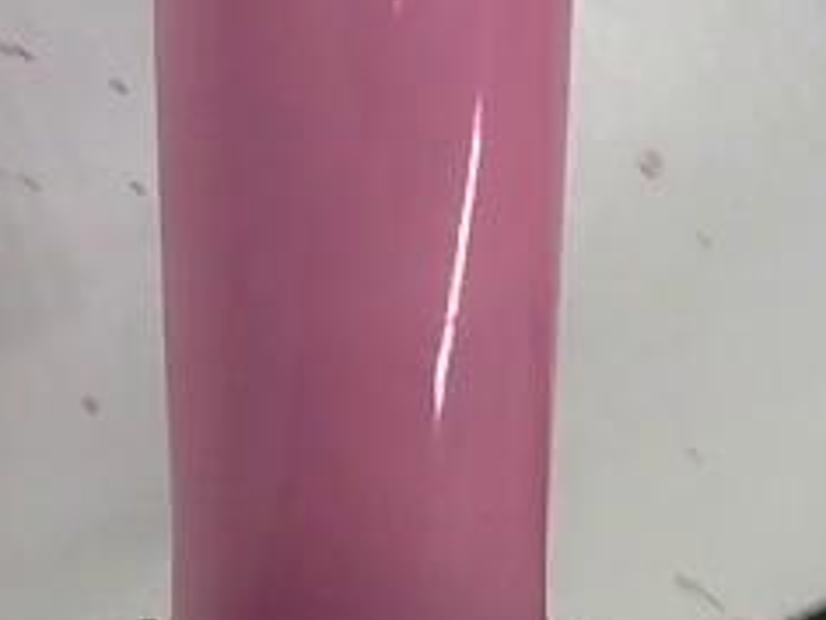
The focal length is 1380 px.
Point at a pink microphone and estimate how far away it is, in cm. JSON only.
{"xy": [365, 162], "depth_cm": 9.9}
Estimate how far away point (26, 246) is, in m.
0.20
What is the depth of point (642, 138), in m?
0.25
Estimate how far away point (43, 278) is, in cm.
20.7
